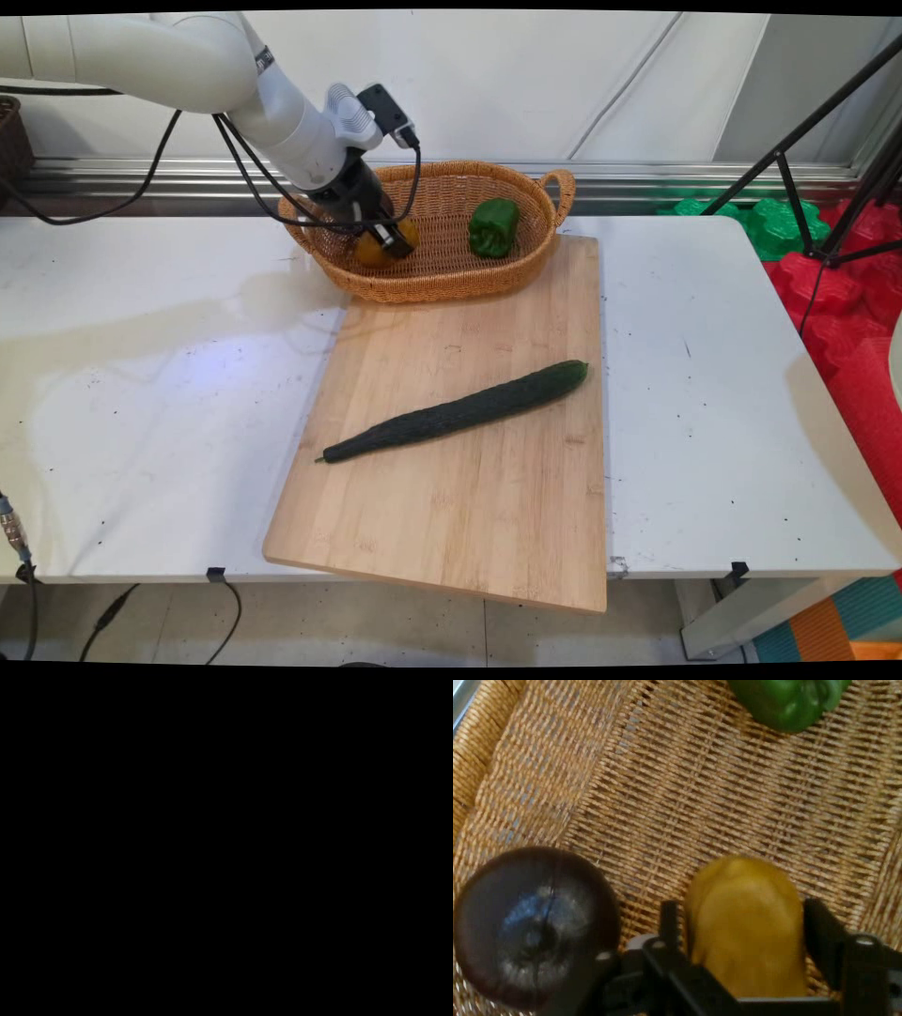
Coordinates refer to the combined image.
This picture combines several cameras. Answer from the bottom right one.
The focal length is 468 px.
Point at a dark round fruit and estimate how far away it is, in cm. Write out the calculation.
Pixel: (534, 925)
Edges: (463, 974), (597, 870)
Size in pixels = √((597 - 463)² + (974 - 870)²) = 170 px
Physical size ≈ 7.6 cm
Depth = focal length × physical size / size in pixels = 468 × 7.6 / 170 = 20.9 cm
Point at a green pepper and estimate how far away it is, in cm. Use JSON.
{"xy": [787, 685], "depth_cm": 22.9}
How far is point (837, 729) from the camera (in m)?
0.263
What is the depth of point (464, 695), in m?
0.364
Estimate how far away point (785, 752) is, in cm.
26.5
